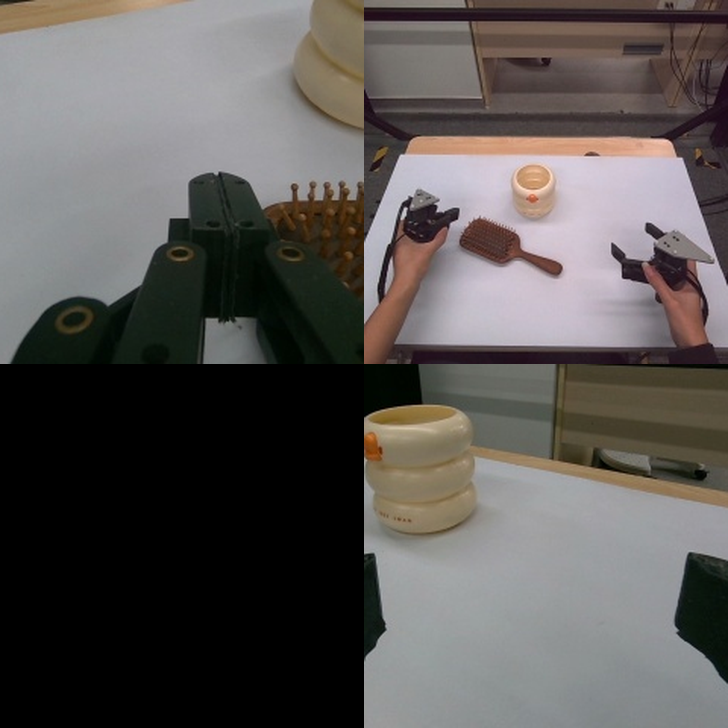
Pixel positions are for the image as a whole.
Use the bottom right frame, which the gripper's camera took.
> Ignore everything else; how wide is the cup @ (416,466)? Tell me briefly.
Best guess: 4 in.
